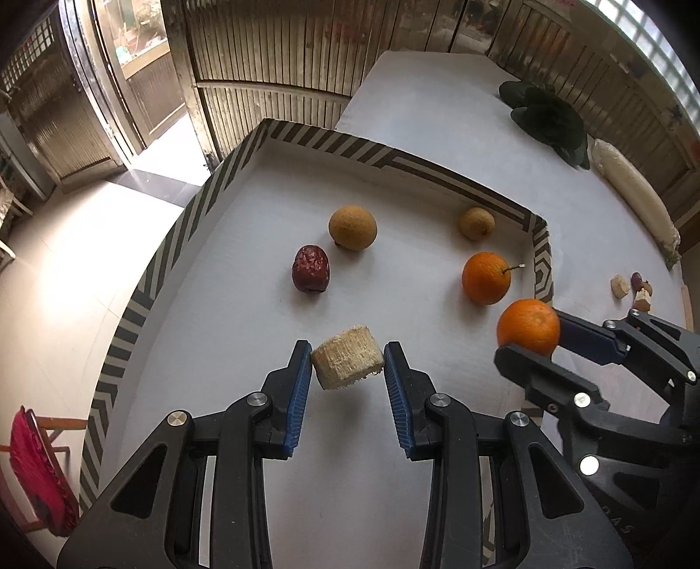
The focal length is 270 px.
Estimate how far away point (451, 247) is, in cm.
17.6
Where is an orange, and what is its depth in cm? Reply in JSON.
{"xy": [528, 323], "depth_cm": 10.1}
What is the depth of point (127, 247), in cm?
97.8
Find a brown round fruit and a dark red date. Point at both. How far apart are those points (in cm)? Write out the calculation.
Brown round fruit: at (351, 226), depth: about 14.9 cm
Dark red date: at (309, 269), depth: about 14.2 cm
Offset in the image plane: about 3.3 cm
Depth offset = 14.9 - 14.2 = 0.7 cm
Total distance = sqrt(offset in the image plane^2 + depth offset^2) = sqrt(3.3^2 + 0.7^2) = 3.4 cm
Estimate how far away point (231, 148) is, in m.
0.898
